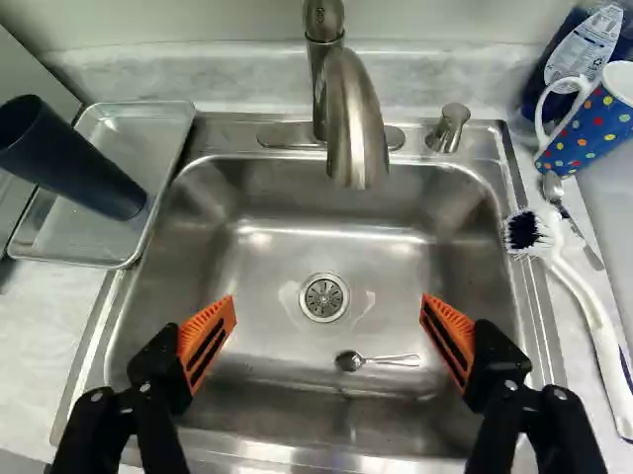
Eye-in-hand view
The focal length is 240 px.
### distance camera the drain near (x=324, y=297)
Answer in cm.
55.9 cm

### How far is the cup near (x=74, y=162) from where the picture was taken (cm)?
28.2 cm

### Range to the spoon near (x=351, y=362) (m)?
0.488 m

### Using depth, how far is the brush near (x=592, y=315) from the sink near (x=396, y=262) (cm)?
32.2 cm

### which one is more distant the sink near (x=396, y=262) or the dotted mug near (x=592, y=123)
the sink

